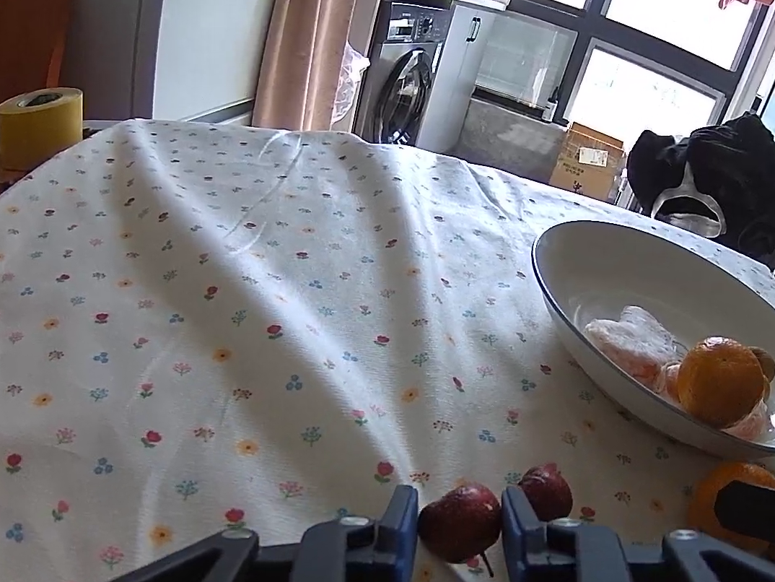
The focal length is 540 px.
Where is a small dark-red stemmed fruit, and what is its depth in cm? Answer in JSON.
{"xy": [458, 526], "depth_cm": 13.5}
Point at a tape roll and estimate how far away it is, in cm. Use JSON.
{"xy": [41, 122], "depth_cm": 28.4}
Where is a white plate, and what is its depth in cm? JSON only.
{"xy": [594, 268], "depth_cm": 33.0}
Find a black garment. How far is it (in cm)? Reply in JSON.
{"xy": [734, 158], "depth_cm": 105.1}
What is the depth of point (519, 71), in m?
2.53
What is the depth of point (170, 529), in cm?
14.8
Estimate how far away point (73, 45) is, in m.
0.64
